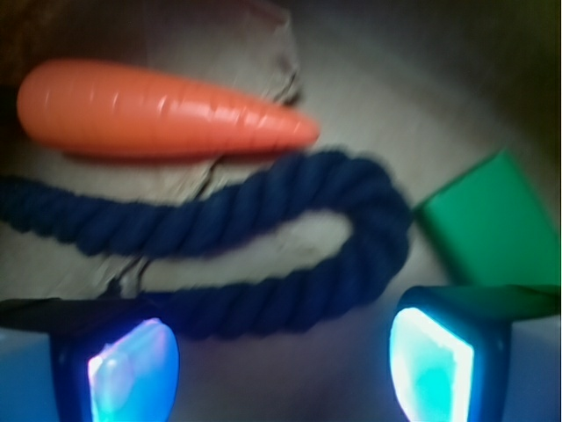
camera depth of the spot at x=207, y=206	8.2 cm
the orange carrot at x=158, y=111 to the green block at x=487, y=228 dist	9.9 cm
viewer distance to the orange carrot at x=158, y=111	8.0 cm
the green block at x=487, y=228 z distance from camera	8.0 cm
